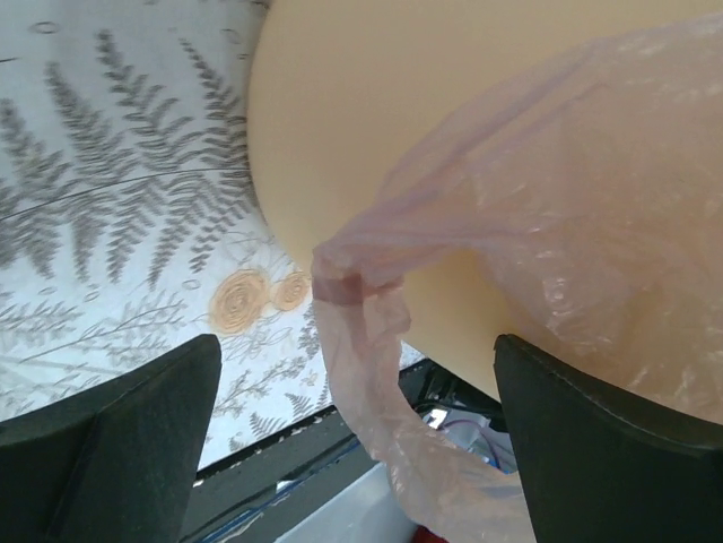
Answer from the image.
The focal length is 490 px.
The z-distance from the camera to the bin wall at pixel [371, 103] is 6.1 in.
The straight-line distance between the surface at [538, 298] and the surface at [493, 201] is 1.0 in.
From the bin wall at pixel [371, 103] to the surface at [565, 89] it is 2.5 in.
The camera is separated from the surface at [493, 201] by 4.6 in.
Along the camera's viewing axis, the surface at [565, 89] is 4.3 in out.
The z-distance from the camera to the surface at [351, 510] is 21.0 in.
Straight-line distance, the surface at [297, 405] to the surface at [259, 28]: 9.8 in.
